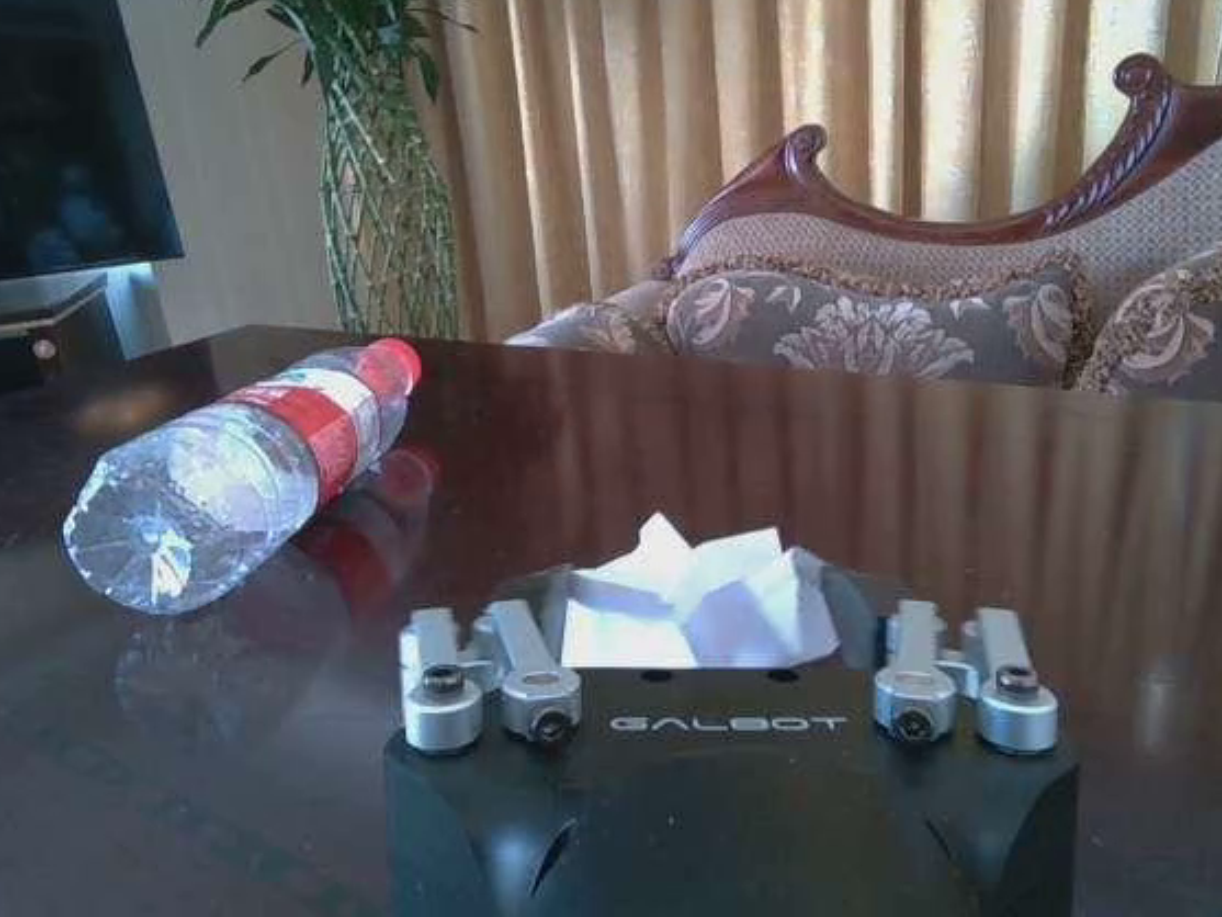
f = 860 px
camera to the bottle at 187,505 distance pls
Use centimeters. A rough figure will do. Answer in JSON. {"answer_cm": 28}
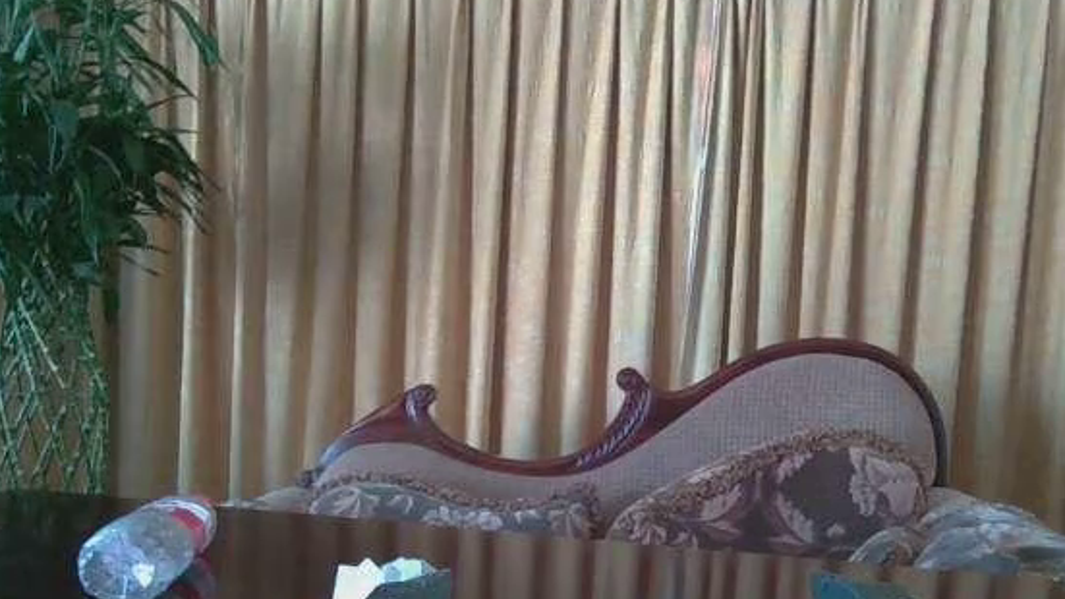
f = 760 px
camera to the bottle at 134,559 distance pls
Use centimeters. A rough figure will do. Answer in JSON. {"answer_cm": 54}
